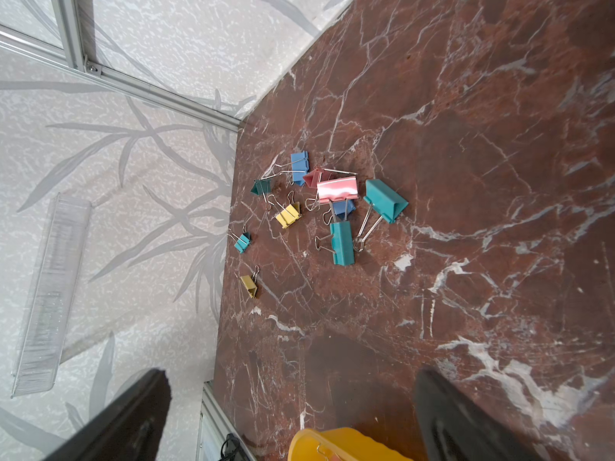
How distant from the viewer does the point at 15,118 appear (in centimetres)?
51.9

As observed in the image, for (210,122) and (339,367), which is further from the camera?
(210,122)

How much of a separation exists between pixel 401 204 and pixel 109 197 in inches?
26.87

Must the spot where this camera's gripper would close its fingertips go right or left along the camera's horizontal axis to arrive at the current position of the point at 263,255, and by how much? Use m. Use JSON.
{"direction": "left", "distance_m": 0.088}

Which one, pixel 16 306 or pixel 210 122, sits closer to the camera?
pixel 16 306

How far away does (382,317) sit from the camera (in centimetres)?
29.0

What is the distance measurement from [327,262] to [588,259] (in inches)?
9.76

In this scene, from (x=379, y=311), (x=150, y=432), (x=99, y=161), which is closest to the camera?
(x=150, y=432)

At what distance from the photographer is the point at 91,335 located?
58.2 cm

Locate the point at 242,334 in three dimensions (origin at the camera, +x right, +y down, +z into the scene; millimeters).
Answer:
(-144, 214, 563)

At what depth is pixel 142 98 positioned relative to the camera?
663 mm

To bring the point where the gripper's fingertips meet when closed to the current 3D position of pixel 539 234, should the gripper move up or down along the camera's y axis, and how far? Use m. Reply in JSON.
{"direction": "up", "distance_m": 0.048}

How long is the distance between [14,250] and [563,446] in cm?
86.3

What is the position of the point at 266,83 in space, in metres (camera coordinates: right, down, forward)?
(-0.103, -0.337, 0.634)

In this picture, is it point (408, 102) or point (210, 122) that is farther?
point (210, 122)

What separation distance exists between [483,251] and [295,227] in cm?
28.1

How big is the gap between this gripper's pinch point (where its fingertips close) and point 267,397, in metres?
0.425

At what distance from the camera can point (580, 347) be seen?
176 mm

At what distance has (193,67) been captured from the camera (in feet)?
1.961

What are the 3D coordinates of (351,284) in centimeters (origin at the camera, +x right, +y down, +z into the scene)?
(5.4, 6.4, 33.3)

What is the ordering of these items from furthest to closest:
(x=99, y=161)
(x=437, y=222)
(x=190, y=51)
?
(x=99, y=161), (x=190, y=51), (x=437, y=222)

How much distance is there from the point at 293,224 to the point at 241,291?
24.0 centimetres

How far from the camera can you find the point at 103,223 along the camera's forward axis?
23.83 inches

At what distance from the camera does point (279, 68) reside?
57.9cm

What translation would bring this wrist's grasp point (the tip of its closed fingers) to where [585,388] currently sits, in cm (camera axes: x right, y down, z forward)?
(17.7, 4.0, 7.7)

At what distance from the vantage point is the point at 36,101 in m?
0.541

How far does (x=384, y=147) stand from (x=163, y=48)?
54.7cm
